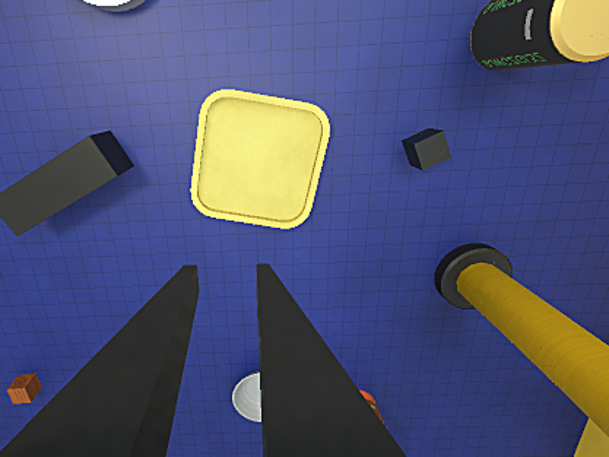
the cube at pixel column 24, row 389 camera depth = 44 cm
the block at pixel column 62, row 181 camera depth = 32 cm
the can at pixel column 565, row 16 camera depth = 30 cm
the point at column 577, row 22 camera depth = 30 cm
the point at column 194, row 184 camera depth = 39 cm
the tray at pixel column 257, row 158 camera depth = 40 cm
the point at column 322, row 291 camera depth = 49 cm
